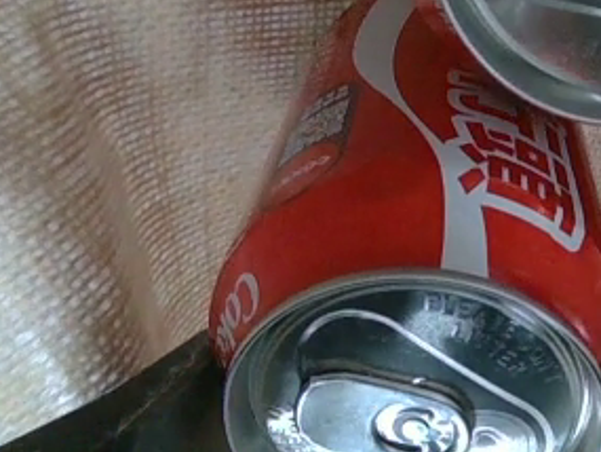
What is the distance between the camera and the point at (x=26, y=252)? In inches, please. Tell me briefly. Around 6 in.
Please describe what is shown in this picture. The picture shows a close-up of a red Coca-Cola can with white lettering and a silver top, beside a beige woven fabric, with part of another metal rim visible at the upper right.
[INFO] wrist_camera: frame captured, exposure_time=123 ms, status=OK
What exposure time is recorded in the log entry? The recorded exposure time is 123 ms.
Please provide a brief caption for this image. Red Coke can beside beige woven fabric
